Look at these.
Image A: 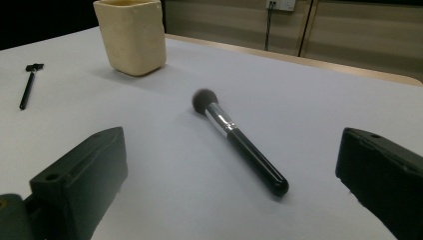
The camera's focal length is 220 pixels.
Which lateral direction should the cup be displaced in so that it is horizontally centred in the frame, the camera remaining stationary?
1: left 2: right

2

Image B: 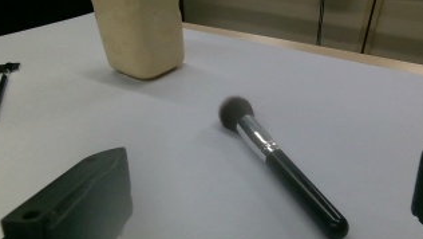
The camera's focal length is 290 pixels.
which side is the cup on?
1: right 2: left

2

